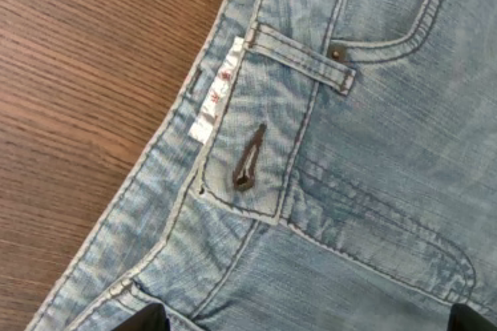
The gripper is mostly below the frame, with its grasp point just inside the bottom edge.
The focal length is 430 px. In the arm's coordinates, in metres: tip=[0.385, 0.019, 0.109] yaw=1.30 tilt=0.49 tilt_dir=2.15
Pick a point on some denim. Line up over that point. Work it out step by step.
Denim: at (495, 166)
Spot straight below the gripper: (230, 222)
Gap right in the picture ≈ 0.151 m
Gap up in the picture ≈ 0.023 m
Picture right, in the arm's axes = (cos(yaw), sin(yaw)) = (cos(1.30), sin(1.30)) = (0.267, 0.964)
Picture up, in the arm's axes = (-sin(yaw), cos(yaw)) = (-0.964, 0.267)
Move = gap right * picture right + gap up * picture up = 0.151 * (0.267, 0.964) + 0.023 * (-0.964, 0.267) = (0.018, 0.152) m
Target = tip + move = (0.385, 0.019) + (0.018, 0.152) = (0.403, 0.171) m
Length of the move = sqrt(0.018^2 + 0.152^2) = 0.153 m
Lined up before moving (within 0.02 m)? 0.153 >= 0.02, so no
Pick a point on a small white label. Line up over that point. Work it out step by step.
Small white label: at (218, 92)
Spot straight below the gripper: (230, 222)
Gap right in the picture ≈ -0.004 m
Gap up in the picture ≈ 0.060 m
Picture right, in the arm's axes = (cos(yaw), sin(yaw)) = (cos(1.30), sin(1.30)) = (0.267, 0.964)
Picture up, in the arm's axes = (-sin(yaw), cos(yaw)) = (-0.964, 0.267)
Move = gap right * picture right + gap up * picture up = -0.004 * (0.267, 0.964) + 0.060 * (-0.964, 0.267) = (-0.059, 0.012) m
Target = tip + move = (0.385, 0.019) + (-0.059, 0.012) = (0.326, 0.031) m
Length of the move = sqrt((-0.059)^2 + 0.012^2) = 0.060 m
Lined up before moving (within 0.02 m)? 0.060 >= 0.02, so no
